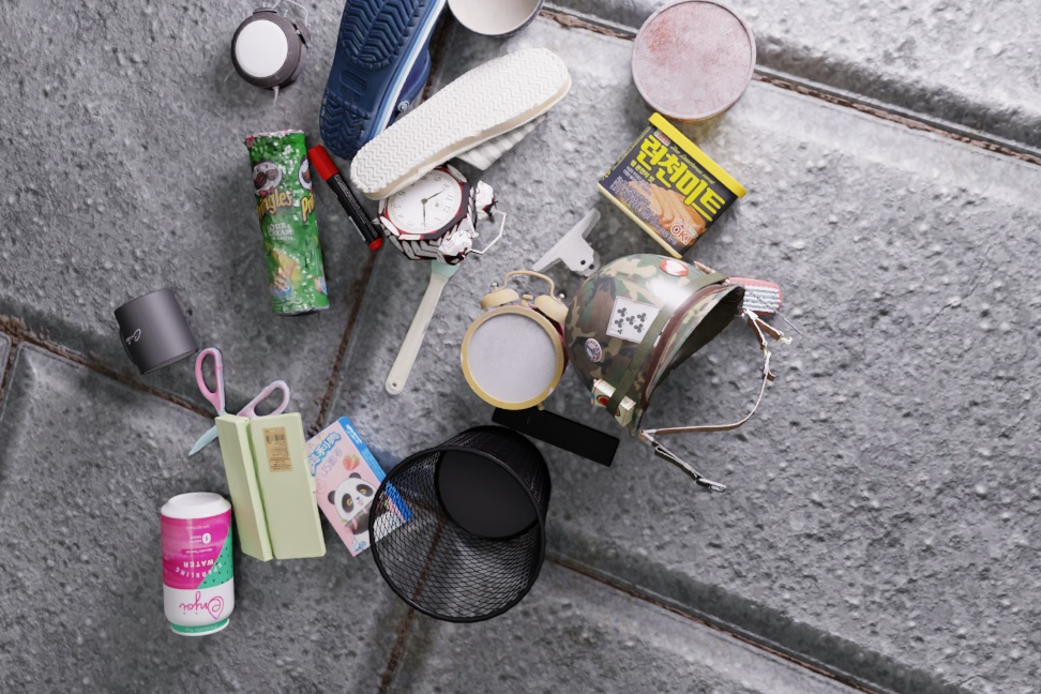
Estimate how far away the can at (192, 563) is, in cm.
126.1
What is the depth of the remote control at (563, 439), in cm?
116.8
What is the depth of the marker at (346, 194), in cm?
120.3
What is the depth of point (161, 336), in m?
1.224
